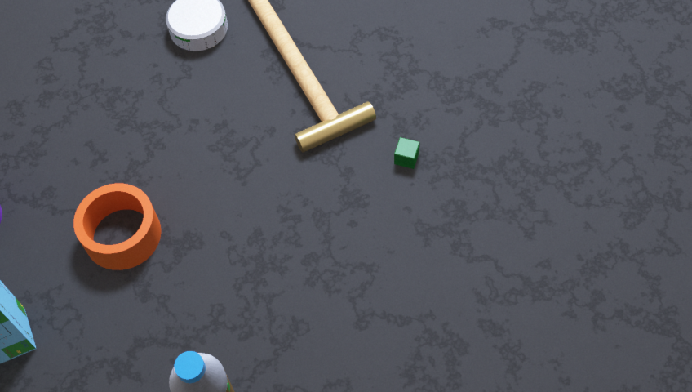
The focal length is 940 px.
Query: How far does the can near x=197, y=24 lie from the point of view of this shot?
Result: 1.33 meters
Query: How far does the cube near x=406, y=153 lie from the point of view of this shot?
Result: 1.22 meters
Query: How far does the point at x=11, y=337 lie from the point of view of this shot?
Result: 1.09 meters
